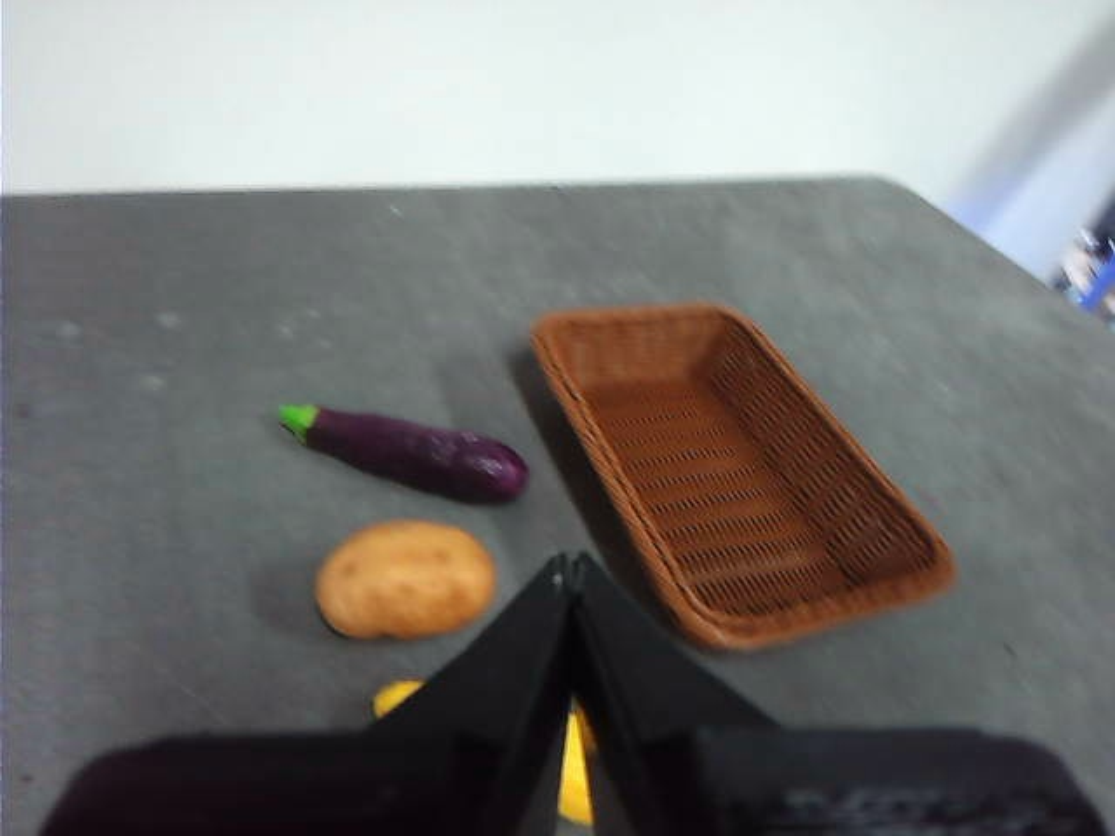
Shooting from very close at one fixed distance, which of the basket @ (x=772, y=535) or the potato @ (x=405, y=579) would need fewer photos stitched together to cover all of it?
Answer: The potato
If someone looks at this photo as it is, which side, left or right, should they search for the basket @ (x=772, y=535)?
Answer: Right
